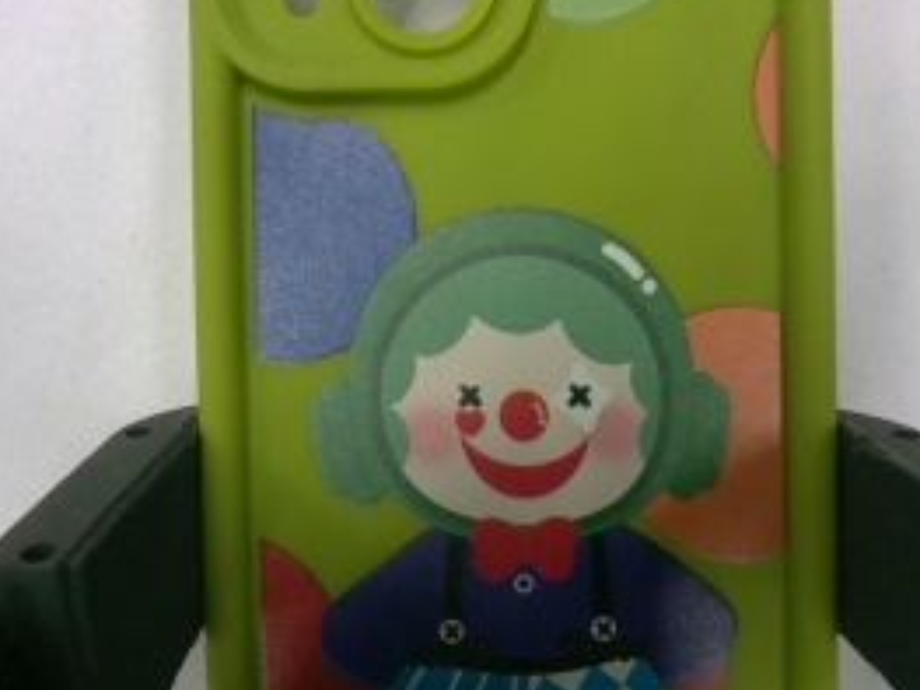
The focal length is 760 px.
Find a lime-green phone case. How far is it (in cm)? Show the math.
Position in the image: (515, 229)
Endpoints: (201, 395), (830, 395)
Span in the image = 830 − 201 = 629 px
Actual span ≈ 6.7 cm
Depth = focal length × actual span ÷ span in the image = 760 × 6.7 ÷ 629 = 8.1 cm
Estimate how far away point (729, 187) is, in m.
0.080
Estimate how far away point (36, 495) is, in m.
0.104
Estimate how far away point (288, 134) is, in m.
0.082
